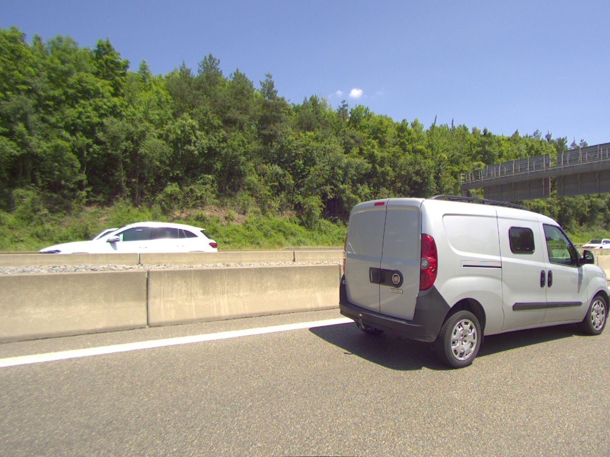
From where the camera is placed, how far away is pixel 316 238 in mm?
4884

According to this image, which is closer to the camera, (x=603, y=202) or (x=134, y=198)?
(x=134, y=198)

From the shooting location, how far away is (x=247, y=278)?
6.60 metres

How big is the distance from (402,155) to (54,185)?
118 feet

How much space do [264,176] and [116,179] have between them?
13787 millimetres

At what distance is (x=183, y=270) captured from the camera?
6.11 metres

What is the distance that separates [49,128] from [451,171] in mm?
47476

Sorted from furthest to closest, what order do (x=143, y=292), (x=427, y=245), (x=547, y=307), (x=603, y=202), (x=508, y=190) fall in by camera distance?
(x=603, y=202) > (x=508, y=190) > (x=143, y=292) > (x=547, y=307) > (x=427, y=245)

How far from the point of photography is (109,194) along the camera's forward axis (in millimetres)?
33873

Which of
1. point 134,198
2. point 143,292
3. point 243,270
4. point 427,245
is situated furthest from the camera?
point 134,198

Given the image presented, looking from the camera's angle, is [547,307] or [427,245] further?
[547,307]

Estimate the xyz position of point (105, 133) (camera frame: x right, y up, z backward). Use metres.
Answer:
(-16.39, 7.52, -31.83)

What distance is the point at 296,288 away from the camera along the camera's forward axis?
275 inches

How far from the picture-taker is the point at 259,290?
21.9ft

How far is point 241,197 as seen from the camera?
38341 millimetres

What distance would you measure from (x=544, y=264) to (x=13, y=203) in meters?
34.9

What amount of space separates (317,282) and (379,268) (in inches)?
49.8

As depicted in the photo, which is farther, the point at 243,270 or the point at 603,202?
the point at 603,202

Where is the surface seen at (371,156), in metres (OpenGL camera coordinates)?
(8.07, 8.27, -44.68)

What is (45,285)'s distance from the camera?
5298 millimetres

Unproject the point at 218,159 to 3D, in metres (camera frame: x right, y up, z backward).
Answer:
(-8.57, 6.62, -37.98)

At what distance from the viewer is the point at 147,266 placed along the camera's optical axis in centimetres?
714

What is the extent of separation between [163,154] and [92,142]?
531cm
